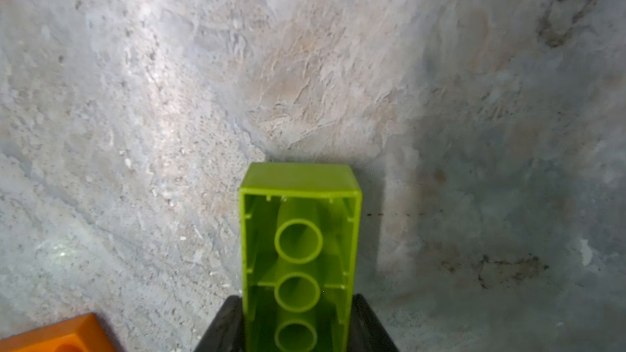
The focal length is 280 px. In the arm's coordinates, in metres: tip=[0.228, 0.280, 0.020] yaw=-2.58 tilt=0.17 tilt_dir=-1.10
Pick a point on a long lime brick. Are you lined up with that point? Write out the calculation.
Long lime brick: at (299, 248)
Where the gripper would land: (290, 310)
Gap right in the image ≈ 0.002 m
Gap up in the image ≈ 0.024 m
Image right, in the arm's axes = (cos(yaw), sin(yaw)) = (cos(-2.58), sin(-2.58)) = (-0.846, -0.533)
Image up, in the arm's axes = (-sin(yaw), cos(yaw)) = (0.533, -0.846)
Move = gap right · image right + gap up · image up = 0.002 · (-0.846, -0.533) + 0.024 · (0.533, -0.846) = (0.011, -0.021) m
Goal = tip + move = (0.228, 0.280) + (0.011, -0.021) = (0.239, 0.259) m
Distance to move = √(0.011² + (-0.021)²) = 0.024 m
Lined up (within 0.02 m)? 0.024 ≥ 0.02, so no
